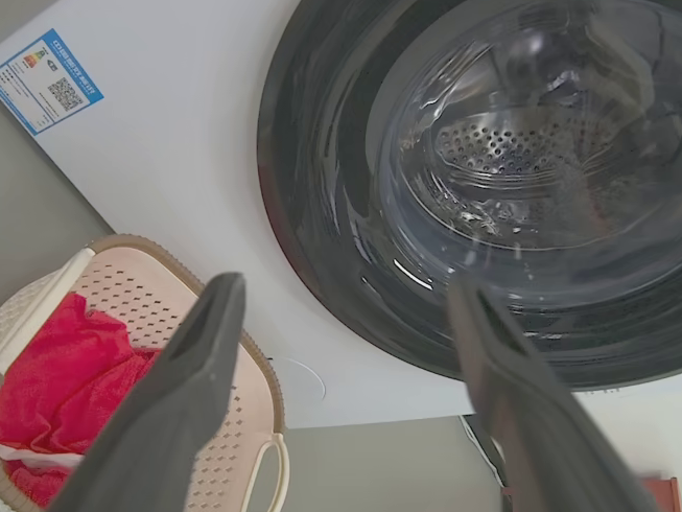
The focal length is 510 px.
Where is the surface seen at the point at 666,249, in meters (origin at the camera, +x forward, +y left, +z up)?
(0.459, -0.298, 0.006)

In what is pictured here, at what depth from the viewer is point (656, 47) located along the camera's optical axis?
355mm

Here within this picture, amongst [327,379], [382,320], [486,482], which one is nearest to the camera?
[382,320]

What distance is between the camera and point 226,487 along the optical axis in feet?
1.794

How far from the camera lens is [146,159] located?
1.608 ft

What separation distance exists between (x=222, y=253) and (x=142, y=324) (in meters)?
0.108

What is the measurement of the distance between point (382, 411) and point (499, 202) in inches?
13.17

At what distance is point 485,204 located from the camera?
1.652ft

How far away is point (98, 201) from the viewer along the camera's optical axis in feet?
1.784

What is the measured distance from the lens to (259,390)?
58.1 cm

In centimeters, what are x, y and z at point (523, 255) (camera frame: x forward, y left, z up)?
(52.5, -18.8, 0.1)

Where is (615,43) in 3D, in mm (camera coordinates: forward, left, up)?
(367, -208, 161)

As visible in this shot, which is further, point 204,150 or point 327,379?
point 327,379

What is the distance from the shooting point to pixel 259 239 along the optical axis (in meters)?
0.529

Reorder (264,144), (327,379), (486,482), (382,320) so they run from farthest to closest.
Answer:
(486,482) > (327,379) > (382,320) > (264,144)

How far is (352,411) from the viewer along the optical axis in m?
0.709

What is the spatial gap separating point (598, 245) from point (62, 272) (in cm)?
47.9

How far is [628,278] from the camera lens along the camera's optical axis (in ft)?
1.592

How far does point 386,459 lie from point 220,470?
511 mm

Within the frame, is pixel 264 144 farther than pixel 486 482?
No

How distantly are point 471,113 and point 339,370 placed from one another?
361mm

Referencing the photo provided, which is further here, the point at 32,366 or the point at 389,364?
the point at 389,364

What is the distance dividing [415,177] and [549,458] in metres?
0.419
